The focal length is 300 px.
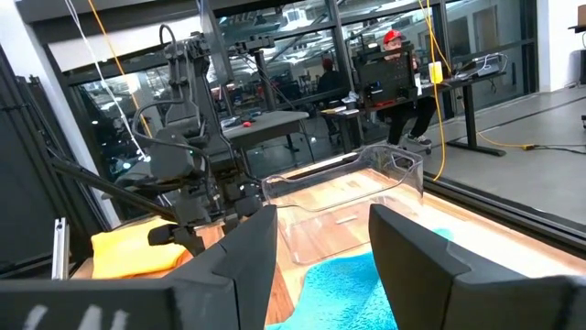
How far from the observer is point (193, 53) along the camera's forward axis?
58.4 cm

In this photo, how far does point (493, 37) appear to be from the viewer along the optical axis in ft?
14.824

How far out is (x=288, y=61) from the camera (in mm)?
3664

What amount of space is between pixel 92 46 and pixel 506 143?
177.77 inches

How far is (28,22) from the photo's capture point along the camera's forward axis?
2915 millimetres

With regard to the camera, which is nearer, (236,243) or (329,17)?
(236,243)

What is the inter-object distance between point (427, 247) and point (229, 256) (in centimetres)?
4.7

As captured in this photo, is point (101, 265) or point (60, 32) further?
point (60, 32)

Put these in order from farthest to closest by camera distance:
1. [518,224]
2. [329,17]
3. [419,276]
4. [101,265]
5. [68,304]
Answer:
[329,17], [101,265], [518,224], [419,276], [68,304]

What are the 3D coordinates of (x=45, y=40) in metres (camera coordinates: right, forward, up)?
(-2.602, 3.006, 1.265)

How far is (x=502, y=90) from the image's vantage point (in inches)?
185.38

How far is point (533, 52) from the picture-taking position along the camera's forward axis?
4.723m

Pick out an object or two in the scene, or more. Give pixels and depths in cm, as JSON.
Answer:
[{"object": "table", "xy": [286, 276], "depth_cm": 42.4}]

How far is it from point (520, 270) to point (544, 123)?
4.100m

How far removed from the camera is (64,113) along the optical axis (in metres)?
3.168

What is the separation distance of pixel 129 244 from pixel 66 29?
3534mm

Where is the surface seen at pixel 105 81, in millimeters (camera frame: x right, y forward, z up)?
(-2149, 3259, 925)

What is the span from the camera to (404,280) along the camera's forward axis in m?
0.078
